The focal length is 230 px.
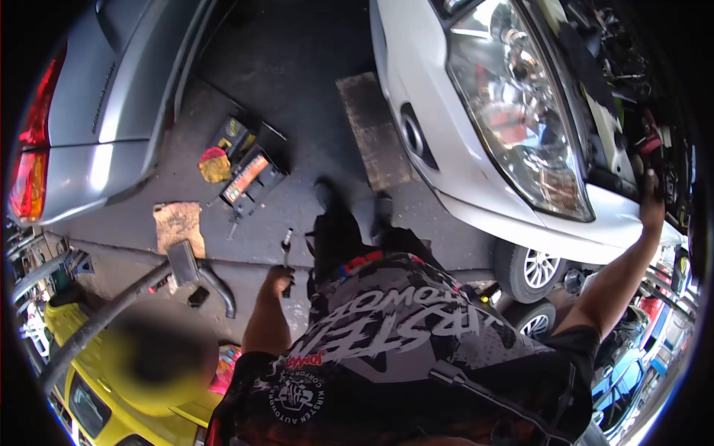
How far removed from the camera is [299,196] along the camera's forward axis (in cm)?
127.0

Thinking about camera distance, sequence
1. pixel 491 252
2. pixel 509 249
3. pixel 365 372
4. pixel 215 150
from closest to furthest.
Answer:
pixel 365 372 < pixel 215 150 < pixel 509 249 < pixel 491 252

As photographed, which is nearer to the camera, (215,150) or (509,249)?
(215,150)

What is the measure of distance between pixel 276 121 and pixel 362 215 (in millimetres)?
765

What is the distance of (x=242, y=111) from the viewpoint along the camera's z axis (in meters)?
1.118

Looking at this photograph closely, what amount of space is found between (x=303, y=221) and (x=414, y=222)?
0.665 m

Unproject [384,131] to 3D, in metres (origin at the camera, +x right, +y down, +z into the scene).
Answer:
(0.119, -0.445, 0.932)

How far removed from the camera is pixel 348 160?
126.2cm

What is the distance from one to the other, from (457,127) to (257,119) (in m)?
1.211

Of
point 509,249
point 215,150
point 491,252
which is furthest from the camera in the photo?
point 491,252

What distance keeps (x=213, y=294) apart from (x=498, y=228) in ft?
5.732

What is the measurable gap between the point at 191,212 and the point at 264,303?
3.949ft

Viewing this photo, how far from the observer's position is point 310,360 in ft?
0.650

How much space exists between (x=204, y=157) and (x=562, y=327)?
155.0 centimetres

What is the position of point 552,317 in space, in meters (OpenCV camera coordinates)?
(1.969, 0.847, 1.554)

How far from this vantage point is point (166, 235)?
124.7cm

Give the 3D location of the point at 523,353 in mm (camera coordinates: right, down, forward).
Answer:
(174, 126, 168)

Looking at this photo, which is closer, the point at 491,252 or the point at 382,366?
the point at 382,366

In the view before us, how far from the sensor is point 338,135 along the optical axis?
1.221m

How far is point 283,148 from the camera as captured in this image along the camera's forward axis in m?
1.206

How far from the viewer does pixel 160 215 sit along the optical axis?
1.227m

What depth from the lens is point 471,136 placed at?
345mm
